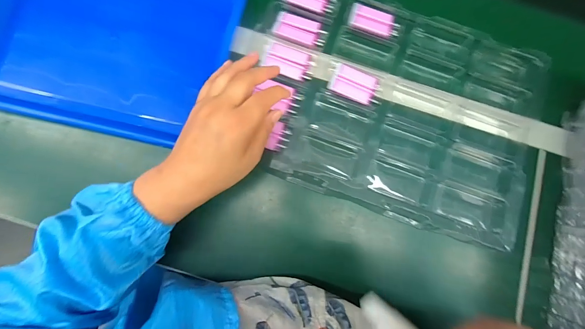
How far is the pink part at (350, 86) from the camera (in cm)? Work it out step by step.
Edge pixels: (332, 75), (375, 93)
Physical span ~ 6.4 cm
Span in the image = sqrt((375 - 332)**2 + (93 - 75)**2) = 47 px
Focal length ~ 280 px
Depth = focal length * physical span / span in the image = 280 * 6.4 / 47 = 38.1 cm
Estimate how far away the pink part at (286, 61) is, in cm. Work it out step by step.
Edge pixels: (263, 52), (308, 68)
Physical span ~ 6.7 cm
Span in the image = sqrt((308 - 263)**2 + (68 - 52)**2) = 48 px
Depth = focal length * physical span / span in the image = 280 * 6.7 / 48 = 39.1 cm
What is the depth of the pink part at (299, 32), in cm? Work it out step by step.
Edge pixels: (273, 24), (320, 40)
Physical span ~ 7.1 cm
Span in the image = sqrt((320 - 273)**2 + (40 - 24)**2) = 50 px
Depth = focal length * physical span / span in the image = 280 * 7.1 / 50 = 39.8 cm
